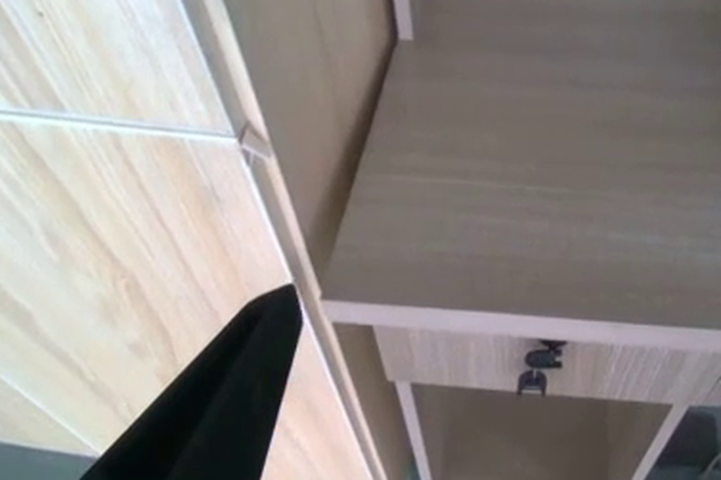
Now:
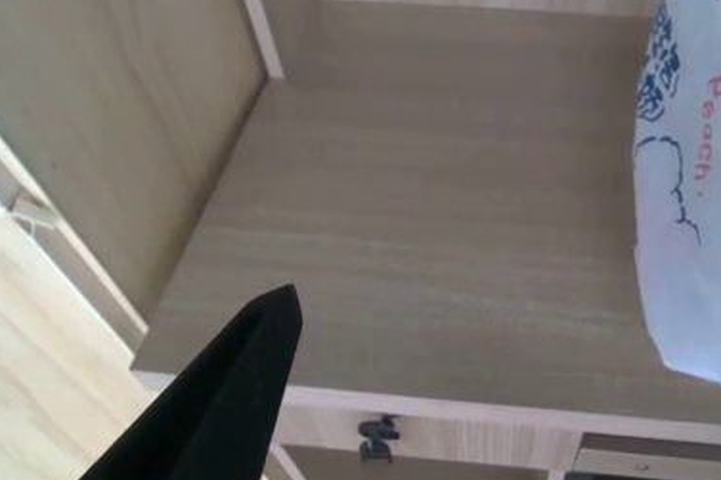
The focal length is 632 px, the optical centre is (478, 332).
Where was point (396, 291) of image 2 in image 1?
[559, 231]
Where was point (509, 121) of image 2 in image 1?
[636, 79]
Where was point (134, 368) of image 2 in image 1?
[323, 298]
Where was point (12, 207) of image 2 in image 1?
[242, 138]
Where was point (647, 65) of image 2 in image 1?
out of view
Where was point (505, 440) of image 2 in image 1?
[651, 376]
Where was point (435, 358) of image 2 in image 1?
[607, 290]
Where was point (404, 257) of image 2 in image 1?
[561, 201]
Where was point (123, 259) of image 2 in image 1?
[302, 199]
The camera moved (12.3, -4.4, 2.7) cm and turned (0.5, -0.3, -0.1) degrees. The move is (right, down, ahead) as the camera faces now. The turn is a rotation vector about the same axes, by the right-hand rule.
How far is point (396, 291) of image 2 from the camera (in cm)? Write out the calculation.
Same point in image 1: (559, 231)
Lens distortion: small
Without the rotation = (559, 231) rotated by (-0.5, 0.3, 0.1) degrees = (562, 237)
Parallax in x = 562 - 396 = 166 px
Pixels from centre = 562 - 478 = 84 px
Depth = (focal length × move right - pixels from centre × move ahead) / parallax = (632 × 12.3 - 84 × 2.7) / 166 = (7773.6 - 226.8) / 166 = 7546.8 / 166 = 45.5 cm
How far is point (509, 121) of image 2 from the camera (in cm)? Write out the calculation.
Same point in image 1: (636, 79)
Lens distortion: small
Without the rotation = (636, 79) rotated by (-0.5, 0.3, 0.1) degrees = (639, 85)
Parallax in x = 639 - 509 = 130 px
Pixels from centre = 639 - 478 = 161 px
Depth = (focal length × move right - pixels from centre × move ahead) / parallax = (632 × 12.3 - 161 × 2.7) / 130 = (7773.6 - 434.7) / 130 = 7338.9 / 130 = 56.5 cm
